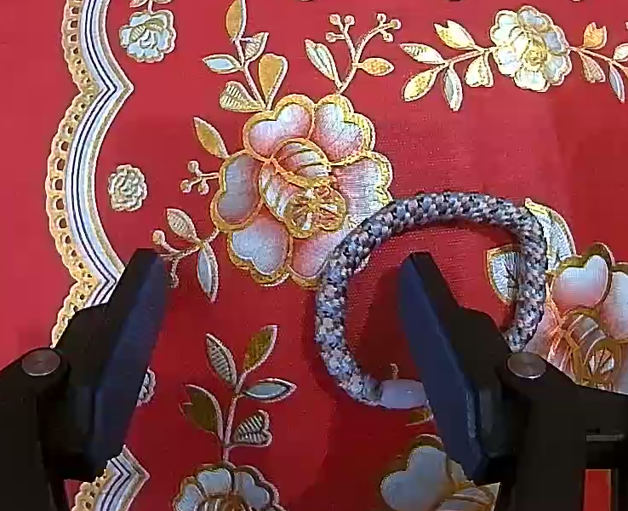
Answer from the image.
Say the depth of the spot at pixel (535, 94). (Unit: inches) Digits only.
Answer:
5.4
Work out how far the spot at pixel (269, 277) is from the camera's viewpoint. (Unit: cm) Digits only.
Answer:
13.0
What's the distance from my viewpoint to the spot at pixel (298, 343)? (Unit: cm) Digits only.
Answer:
12.9
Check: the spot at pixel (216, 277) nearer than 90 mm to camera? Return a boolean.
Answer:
false
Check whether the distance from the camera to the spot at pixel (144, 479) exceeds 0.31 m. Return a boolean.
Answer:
false
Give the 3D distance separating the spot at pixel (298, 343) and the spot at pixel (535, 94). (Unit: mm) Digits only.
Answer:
96
